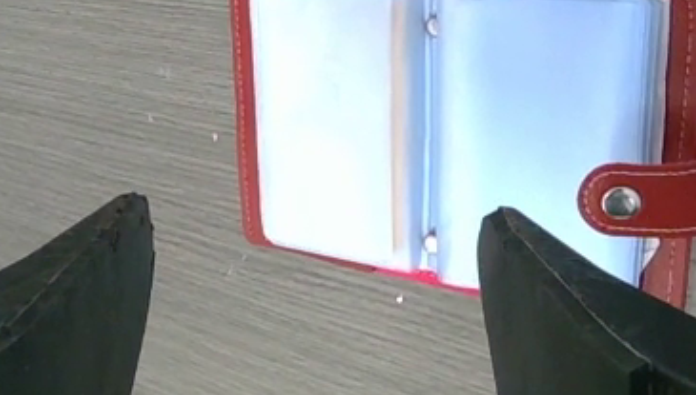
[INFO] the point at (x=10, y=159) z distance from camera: 15.7 in
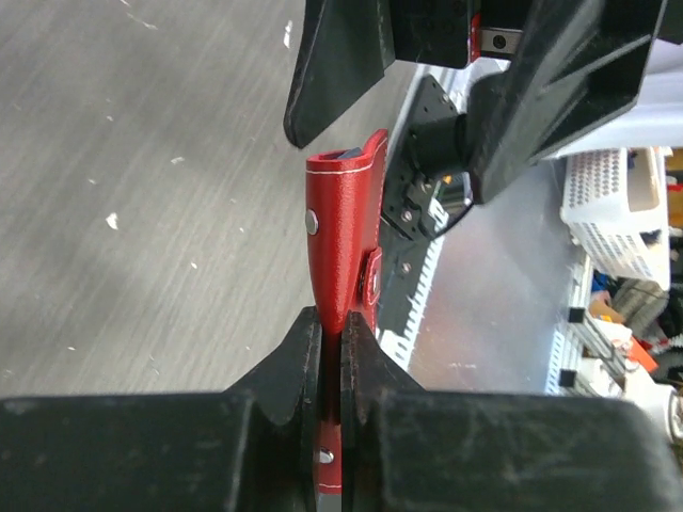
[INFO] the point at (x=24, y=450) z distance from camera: 1.2 in
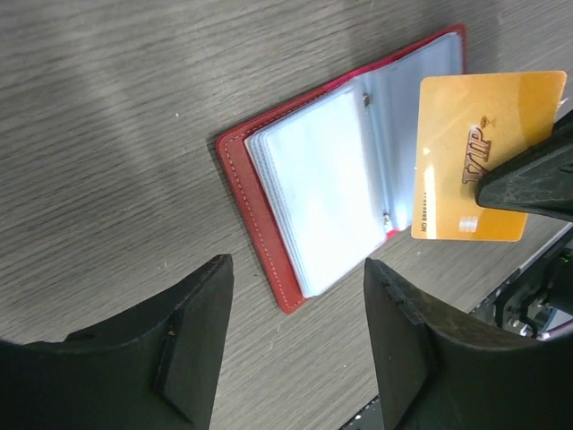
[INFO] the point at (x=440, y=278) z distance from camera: 11.7 in
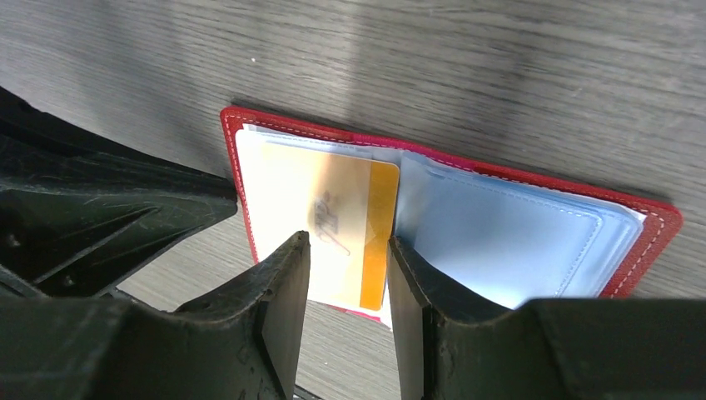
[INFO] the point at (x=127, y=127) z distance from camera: 7.4 in
